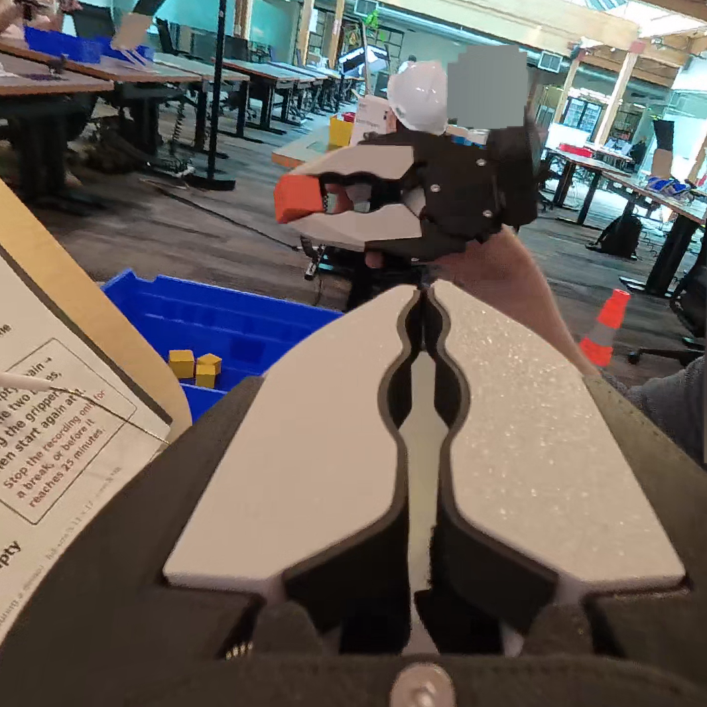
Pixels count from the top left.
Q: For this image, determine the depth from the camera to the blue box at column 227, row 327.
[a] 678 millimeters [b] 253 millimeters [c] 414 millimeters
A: a
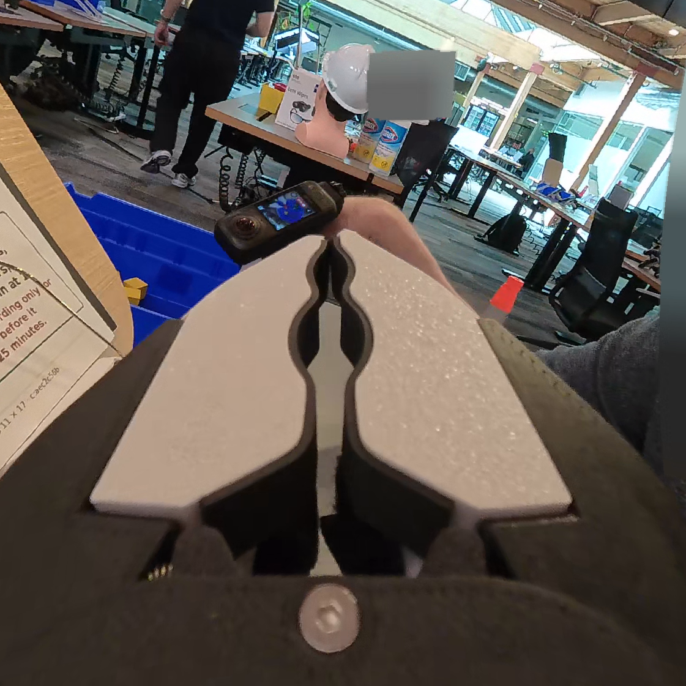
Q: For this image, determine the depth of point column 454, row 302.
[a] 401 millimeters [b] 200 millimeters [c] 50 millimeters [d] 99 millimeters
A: d
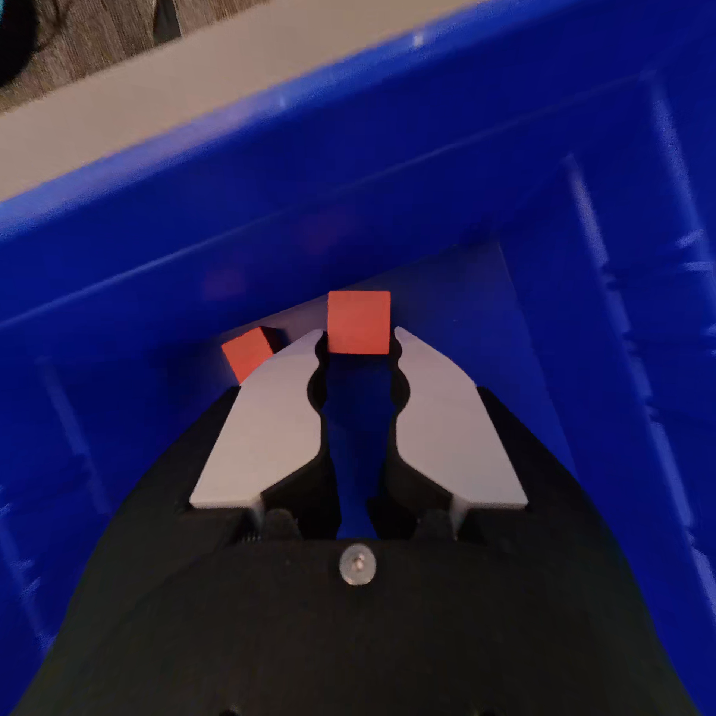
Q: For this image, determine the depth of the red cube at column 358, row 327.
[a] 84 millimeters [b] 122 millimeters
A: b
